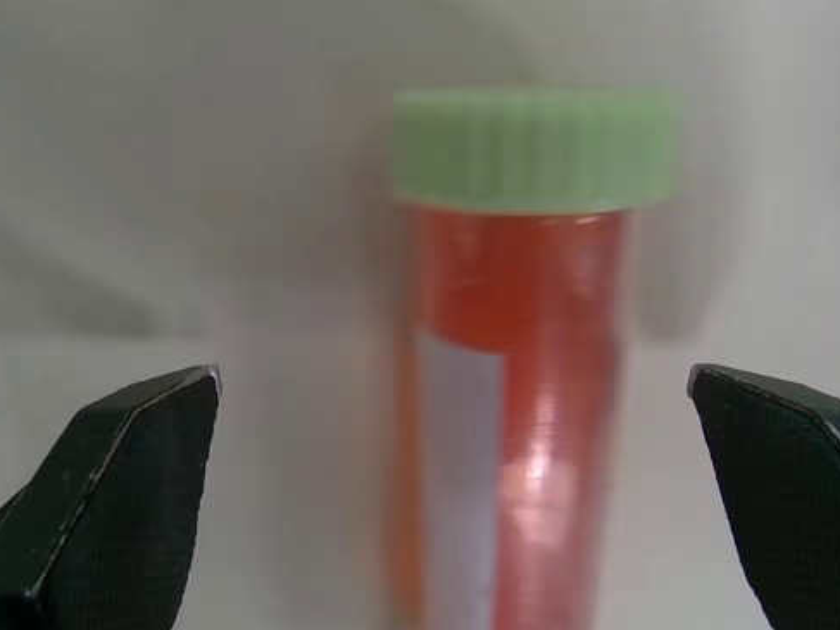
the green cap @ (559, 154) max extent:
4.2 centimetres.
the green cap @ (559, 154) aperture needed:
1.5 centimetres.
